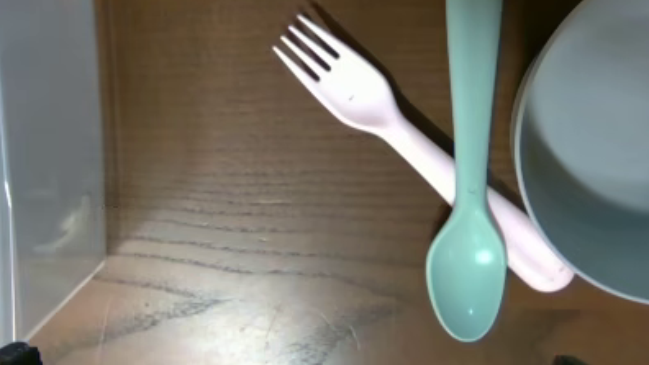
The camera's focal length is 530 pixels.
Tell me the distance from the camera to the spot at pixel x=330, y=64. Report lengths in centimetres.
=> 22.5 cm
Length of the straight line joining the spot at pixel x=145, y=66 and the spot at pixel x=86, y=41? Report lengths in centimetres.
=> 2.9 cm
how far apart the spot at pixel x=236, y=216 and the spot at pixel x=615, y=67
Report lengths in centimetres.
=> 17.0 cm
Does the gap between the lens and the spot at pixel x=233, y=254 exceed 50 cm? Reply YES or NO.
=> NO
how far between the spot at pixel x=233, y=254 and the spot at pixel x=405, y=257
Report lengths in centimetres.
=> 7.9 cm
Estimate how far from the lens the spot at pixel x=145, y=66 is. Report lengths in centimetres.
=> 23.1 cm
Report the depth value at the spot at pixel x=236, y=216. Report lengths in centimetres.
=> 24.2 cm
